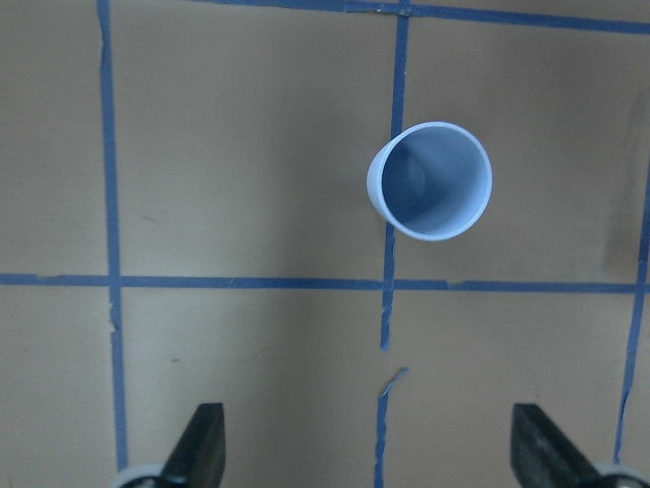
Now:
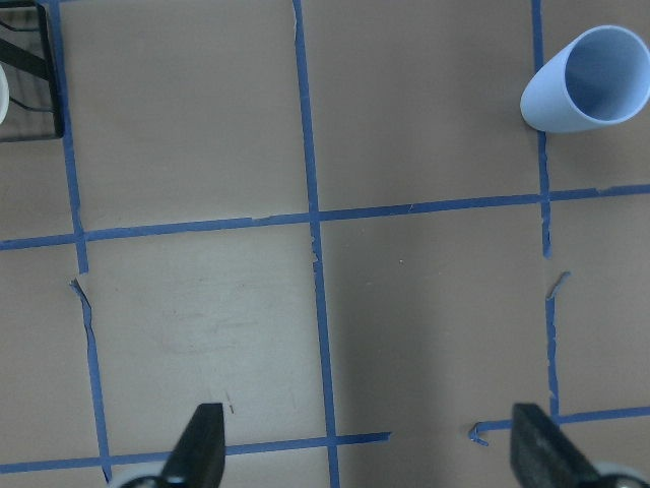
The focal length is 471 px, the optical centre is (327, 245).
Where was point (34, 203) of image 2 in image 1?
out of view
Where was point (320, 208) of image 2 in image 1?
[122, 272]
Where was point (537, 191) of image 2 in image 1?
[380, 277]
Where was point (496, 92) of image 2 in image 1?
[344, 158]
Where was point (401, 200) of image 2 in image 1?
[221, 272]
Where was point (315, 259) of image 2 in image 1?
[112, 329]
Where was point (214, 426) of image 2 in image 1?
on the gripper
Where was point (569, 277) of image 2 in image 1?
[406, 373]
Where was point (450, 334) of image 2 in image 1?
[266, 425]
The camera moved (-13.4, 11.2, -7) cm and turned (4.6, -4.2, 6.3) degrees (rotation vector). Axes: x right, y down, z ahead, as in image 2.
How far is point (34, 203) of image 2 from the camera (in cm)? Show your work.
Same point in image 1: out of view, so can't triangulate
Depth ≈ 47.8 cm
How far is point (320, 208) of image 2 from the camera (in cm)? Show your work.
Same point in image 1: (122, 272)
Lens distortion: small
Without the rotation = (122, 272) rotated by (-4.6, 4.2, -6.3) degrees = (166, 329)
Shift in x = 166 - 320 = -154 px
Pixels from centre = 166 - 327 = -161 px
Depth = (focal length · move right - pixels from centre · move ahead) / shift = (471 · (-13.4) - (-161) · (-7)) / (-154) = (-6311.4 - 1127) / (-154) = -7438.4 / (-154) = 48.3 cm
